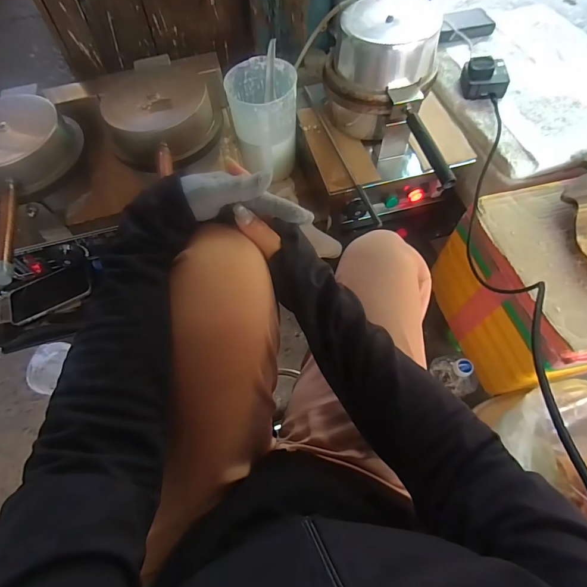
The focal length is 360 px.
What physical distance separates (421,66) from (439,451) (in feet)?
1.940

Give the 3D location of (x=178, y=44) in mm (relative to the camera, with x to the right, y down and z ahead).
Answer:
(-310, -667, 959)

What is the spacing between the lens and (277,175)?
0.778m

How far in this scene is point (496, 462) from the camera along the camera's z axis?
293 millimetres

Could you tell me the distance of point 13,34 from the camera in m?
1.664

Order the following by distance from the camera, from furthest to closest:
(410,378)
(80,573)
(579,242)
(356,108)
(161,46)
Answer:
(161,46)
(356,108)
(579,242)
(410,378)
(80,573)

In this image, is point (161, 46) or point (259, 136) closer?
point (259, 136)

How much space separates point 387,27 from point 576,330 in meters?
0.533

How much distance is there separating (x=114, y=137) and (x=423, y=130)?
485mm

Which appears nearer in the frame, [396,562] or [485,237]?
[396,562]

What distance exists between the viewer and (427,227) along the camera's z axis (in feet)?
3.006

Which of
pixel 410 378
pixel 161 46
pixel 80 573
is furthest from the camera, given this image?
pixel 161 46

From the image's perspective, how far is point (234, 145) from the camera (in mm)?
742

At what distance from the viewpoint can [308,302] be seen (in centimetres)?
34.8

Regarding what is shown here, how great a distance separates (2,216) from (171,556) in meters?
0.513

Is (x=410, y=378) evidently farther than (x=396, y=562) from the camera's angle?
Yes

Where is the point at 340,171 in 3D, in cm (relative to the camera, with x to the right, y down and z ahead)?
(8.2, -22.1, 66.7)

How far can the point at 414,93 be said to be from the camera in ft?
1.992

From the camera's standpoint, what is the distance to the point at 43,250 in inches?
26.07

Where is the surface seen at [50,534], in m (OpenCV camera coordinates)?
(-0.136, 0.134, 0.196)

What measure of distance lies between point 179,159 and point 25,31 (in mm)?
1862

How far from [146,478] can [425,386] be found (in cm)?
24.0

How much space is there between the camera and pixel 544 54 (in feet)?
2.569
